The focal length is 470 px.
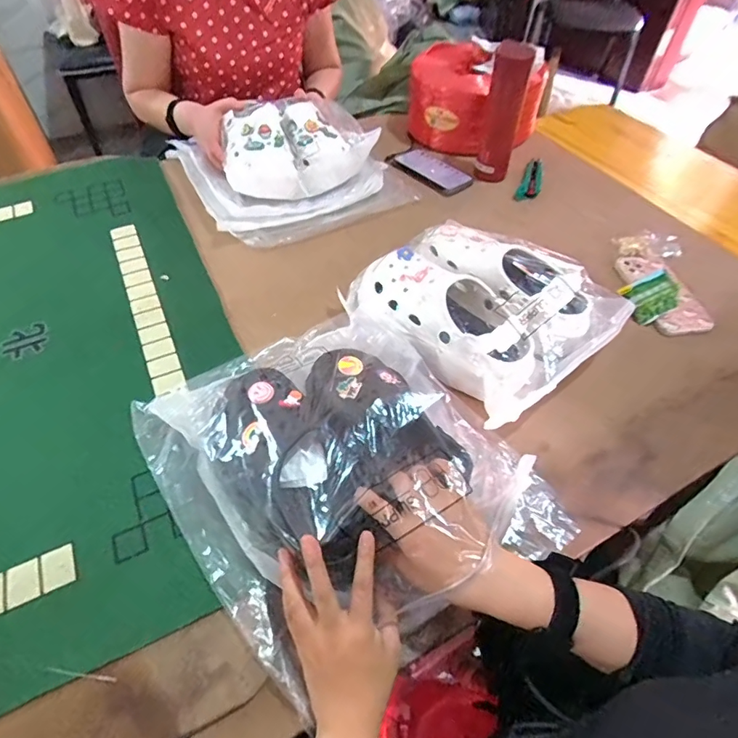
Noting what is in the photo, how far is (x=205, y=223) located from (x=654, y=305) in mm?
707

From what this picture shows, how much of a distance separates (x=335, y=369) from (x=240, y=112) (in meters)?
0.58

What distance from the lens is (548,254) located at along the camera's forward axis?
1.989 ft

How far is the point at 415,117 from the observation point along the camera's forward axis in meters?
0.91

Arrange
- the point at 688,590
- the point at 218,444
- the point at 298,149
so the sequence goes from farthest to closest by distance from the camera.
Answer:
1. the point at 298,149
2. the point at 688,590
3. the point at 218,444

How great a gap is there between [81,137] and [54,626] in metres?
1.99

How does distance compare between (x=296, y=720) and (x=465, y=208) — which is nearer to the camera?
(x=296, y=720)

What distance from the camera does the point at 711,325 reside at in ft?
2.15

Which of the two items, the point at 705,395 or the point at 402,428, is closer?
the point at 402,428

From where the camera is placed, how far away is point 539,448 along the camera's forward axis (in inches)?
21.71

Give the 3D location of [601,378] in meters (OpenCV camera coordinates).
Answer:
(0.298, 0.012, 0.601)

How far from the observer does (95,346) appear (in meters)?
0.62

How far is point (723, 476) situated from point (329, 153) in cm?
73.5

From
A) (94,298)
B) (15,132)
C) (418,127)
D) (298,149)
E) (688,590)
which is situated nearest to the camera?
(688,590)

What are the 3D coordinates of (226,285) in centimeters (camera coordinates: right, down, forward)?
(-21.5, -12.6, 70.3)

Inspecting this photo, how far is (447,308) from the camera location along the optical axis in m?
0.55

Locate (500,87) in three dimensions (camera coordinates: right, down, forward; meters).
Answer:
(0.215, -0.462, 0.768)

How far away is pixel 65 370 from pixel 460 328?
496mm

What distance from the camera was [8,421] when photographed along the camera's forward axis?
1.793 ft

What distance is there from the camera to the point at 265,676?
40.9cm

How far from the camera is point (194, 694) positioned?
15.65 inches

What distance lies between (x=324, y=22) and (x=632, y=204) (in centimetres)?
69.9

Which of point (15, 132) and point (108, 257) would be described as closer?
point (108, 257)
